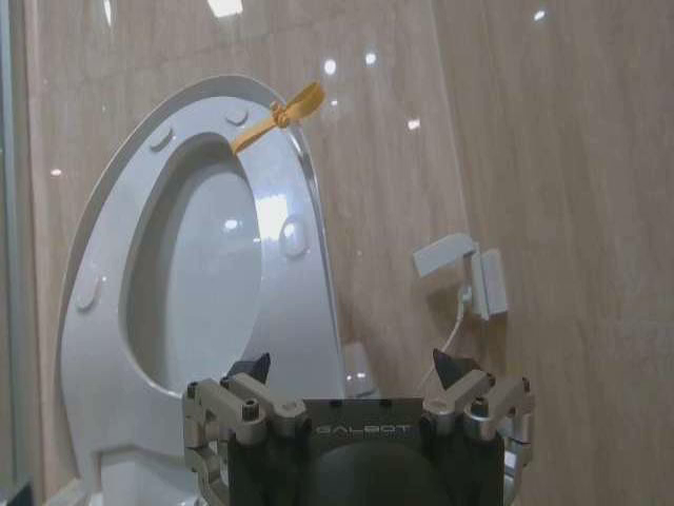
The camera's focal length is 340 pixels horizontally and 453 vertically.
Q: Estimate depth: pixel (33, 228).
A: 83.4 cm
Q: How far is pixel (33, 228) from pixel (180, 152)?
A: 59.1 cm
Q: Where along the depth axis is pixel (438, 75), counting from the camera?
A: 77.3 cm
Q: So is pixel (551, 166) further from the camera than 20 cm, would you say? Return a boolean.
A: True
Q: Work out how far pixel (656, 454) is from pixel (551, 166).
A: 22.8 cm
